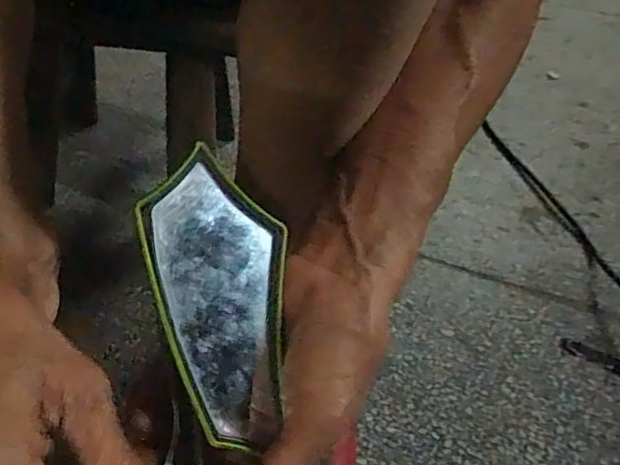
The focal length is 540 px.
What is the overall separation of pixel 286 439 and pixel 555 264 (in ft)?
1.461

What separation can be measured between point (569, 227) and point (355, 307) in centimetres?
47.6

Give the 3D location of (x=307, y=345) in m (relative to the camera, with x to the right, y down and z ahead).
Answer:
(-0.002, 0.048, 0.227)

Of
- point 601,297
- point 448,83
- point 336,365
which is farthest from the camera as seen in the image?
point 601,297

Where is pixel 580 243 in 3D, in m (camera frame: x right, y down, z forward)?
(0.267, 0.016, 0.607)

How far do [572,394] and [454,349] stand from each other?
91 millimetres

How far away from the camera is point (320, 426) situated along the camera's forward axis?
211mm

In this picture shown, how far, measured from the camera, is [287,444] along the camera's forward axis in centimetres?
21.2

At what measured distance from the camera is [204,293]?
23.0cm

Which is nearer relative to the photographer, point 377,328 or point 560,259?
point 377,328

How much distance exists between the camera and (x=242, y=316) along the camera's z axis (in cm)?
23.5

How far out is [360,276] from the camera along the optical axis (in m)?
0.235

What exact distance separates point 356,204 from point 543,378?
11.55 inches

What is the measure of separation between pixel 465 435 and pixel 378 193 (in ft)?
0.754

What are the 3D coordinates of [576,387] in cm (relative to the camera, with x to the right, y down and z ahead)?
(20.5, 12.5, 45.7)

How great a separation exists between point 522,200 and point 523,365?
10.18 inches

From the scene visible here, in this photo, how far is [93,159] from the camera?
58.0 centimetres

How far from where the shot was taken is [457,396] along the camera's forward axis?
426 millimetres

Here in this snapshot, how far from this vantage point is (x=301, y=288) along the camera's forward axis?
0.240 metres

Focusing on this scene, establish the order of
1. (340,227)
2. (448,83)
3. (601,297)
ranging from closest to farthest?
(340,227)
(448,83)
(601,297)

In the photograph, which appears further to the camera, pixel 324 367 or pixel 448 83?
pixel 448 83

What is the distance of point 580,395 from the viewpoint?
449mm

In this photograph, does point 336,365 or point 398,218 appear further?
point 398,218
